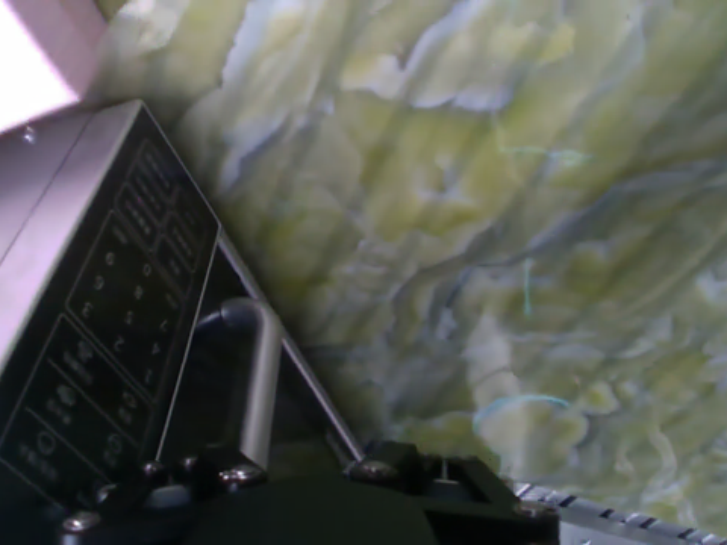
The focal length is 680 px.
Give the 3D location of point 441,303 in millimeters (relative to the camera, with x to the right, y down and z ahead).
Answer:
(48, 19, 426)

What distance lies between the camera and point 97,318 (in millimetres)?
234

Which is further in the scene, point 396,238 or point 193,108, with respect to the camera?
point 396,238

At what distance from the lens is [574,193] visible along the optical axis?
0.37m

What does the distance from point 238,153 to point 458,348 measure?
0.647 ft

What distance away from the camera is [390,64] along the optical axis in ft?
1.05

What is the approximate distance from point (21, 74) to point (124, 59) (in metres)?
0.08

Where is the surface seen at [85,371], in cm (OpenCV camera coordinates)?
(-9.1, 3.3, 22.1)

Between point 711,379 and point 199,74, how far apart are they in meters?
0.38

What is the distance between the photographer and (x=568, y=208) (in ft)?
1.23

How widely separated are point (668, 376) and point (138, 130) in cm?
36.9

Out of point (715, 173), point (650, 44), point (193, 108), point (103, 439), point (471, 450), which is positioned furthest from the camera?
point (471, 450)

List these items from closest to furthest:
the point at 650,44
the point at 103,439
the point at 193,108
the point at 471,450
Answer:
the point at 103,439 → the point at 650,44 → the point at 193,108 → the point at 471,450

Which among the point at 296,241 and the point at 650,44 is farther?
the point at 296,241

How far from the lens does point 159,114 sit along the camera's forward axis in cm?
33.9

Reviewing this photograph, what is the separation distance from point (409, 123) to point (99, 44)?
0.501 ft

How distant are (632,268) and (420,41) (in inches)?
7.38

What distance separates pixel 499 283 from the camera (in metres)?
0.41

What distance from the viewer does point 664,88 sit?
1.074 feet

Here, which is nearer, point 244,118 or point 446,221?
point 244,118

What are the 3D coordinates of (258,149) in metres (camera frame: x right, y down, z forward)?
(-0.055, -0.064, 0.352)

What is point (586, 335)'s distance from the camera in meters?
0.44

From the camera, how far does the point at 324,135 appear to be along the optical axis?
0.35 m
